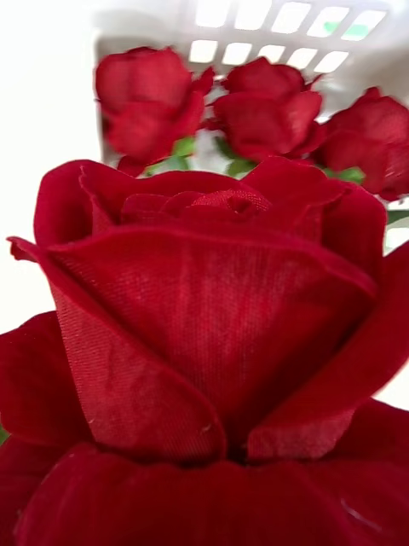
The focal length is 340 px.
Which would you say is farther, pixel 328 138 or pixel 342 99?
pixel 342 99

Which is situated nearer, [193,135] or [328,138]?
[193,135]

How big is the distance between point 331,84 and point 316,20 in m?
0.075

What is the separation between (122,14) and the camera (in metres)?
0.198

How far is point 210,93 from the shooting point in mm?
257

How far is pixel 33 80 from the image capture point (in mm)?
250

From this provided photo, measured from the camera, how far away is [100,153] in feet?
0.746

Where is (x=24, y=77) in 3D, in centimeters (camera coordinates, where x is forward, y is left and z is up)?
(24.9, 13.2, 14.8)

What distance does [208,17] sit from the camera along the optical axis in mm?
201

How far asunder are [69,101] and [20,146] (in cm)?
5.1

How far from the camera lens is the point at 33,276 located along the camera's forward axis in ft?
0.870

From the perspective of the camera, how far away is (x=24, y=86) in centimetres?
24.9

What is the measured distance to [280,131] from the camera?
21.1 centimetres

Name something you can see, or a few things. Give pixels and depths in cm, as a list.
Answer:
- red flower (205, 342): 7.4 cm

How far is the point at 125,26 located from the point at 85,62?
36 millimetres

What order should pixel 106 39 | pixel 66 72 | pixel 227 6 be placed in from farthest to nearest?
1. pixel 66 72
2. pixel 106 39
3. pixel 227 6

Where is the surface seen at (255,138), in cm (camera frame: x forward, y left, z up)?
(21.7, -3.6, 8.8)
